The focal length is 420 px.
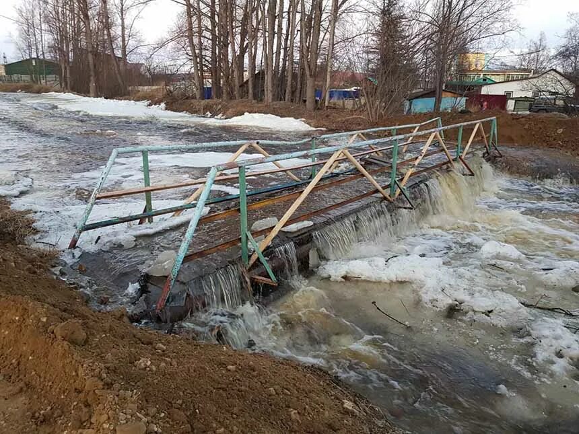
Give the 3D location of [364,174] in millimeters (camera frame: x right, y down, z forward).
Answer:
(1119, -632, 6289)

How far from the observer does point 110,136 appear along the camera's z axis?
53.5 feet

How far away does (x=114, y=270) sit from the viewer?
15.1 ft

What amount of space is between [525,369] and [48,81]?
3304 inches

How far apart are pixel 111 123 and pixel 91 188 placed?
1515 cm

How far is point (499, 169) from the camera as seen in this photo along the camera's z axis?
12.4 metres

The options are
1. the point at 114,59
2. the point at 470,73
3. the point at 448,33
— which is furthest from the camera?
the point at 470,73

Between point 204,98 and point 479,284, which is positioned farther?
point 204,98

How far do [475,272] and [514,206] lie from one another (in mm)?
4535

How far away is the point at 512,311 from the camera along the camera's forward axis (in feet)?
16.1

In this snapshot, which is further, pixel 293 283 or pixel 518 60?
pixel 518 60

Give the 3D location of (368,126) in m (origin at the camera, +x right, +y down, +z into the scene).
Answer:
(3.69, -4.24, 19.70)

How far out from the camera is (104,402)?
2.07 meters

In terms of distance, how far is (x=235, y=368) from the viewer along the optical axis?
2.85m

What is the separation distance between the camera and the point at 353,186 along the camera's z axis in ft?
27.7

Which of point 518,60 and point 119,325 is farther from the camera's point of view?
point 518,60

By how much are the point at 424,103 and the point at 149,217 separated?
1151 inches

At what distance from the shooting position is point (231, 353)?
10.3 ft

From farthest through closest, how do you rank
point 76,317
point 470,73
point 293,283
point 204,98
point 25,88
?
point 25,88 → point 470,73 → point 204,98 → point 293,283 → point 76,317

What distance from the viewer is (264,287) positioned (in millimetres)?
4746

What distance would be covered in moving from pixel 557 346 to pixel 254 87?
31051mm

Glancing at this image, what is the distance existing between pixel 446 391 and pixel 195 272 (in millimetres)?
2649

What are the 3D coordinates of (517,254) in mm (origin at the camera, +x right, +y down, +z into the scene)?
(3535, 574, 6547)
